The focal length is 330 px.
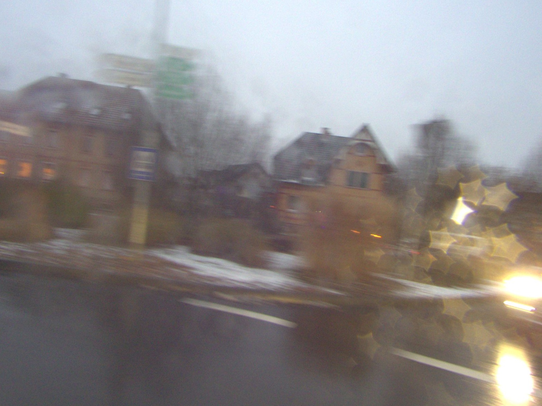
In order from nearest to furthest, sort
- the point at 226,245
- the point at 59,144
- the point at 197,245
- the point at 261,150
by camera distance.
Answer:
the point at 226,245 → the point at 197,245 → the point at 261,150 → the point at 59,144

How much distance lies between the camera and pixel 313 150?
33652mm

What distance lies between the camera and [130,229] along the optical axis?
8934mm

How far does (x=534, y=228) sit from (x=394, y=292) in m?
12.4

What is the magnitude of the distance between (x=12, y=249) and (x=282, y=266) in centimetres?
571

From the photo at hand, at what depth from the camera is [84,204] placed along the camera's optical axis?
41.1ft

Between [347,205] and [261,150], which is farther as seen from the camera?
[261,150]

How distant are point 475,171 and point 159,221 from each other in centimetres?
1287

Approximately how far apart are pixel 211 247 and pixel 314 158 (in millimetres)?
22464

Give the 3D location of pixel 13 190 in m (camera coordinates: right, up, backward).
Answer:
(-8.15, 0.38, -10.33)

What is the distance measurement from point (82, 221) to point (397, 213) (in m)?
11.1

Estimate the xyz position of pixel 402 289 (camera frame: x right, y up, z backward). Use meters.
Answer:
(2.96, -1.87, -7.58)

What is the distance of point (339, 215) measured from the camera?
767cm

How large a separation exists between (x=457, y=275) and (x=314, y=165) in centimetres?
2155

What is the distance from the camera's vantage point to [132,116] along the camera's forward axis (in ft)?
47.3

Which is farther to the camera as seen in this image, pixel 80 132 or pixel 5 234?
pixel 80 132

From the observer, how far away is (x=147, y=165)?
651 centimetres

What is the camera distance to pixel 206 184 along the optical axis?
45.1 ft

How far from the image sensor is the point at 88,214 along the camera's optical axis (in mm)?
12704

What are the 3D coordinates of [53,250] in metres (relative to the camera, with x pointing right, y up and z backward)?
(-4.36, -0.92, -6.52)

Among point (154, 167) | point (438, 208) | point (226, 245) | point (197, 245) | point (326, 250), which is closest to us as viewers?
point (154, 167)

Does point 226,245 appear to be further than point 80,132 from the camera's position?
No

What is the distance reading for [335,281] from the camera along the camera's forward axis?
7.24 meters
